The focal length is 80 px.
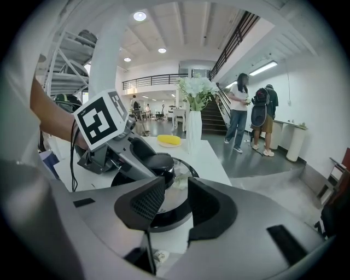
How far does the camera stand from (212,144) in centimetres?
196.3

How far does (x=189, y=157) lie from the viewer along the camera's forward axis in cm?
38.6

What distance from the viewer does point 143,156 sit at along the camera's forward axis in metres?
0.201

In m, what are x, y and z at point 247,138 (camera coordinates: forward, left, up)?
(2.220, -2.351, -0.090)

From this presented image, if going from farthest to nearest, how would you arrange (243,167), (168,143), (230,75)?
1. (230,75)
2. (243,167)
3. (168,143)

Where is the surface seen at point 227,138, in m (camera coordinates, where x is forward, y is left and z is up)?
(1.977, -1.369, -0.057)

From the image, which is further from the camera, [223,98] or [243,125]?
[223,98]

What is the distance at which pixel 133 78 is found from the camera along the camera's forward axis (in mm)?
5330

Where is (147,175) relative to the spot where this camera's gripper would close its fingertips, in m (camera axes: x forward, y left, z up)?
(0.029, 0.043, -0.016)

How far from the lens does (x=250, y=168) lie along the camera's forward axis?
3.373 ft

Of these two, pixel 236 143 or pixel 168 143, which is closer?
pixel 168 143

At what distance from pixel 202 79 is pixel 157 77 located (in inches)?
270.54

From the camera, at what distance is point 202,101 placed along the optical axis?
1.025 ft

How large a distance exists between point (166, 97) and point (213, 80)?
3474 millimetres

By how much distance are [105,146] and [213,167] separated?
352 mm

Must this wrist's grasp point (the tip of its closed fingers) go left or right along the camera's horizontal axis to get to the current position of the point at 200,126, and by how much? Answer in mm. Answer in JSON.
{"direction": "right", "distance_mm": 114}

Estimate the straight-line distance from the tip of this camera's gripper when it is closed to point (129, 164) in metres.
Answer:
0.070

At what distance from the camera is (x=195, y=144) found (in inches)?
15.01

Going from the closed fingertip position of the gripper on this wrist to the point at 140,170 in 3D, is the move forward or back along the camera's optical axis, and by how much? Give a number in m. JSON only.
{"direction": "forward", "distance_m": 0.022}

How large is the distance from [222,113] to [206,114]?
77.8cm

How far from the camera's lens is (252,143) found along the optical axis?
1.905 metres

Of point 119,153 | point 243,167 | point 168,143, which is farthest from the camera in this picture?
point 243,167

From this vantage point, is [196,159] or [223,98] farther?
[223,98]

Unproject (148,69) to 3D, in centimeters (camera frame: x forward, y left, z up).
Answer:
(516.0, 210.8, 513.0)

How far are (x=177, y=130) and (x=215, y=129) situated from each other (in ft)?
4.589

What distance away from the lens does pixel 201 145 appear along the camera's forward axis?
1.710ft

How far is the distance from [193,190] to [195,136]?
11.59 inches
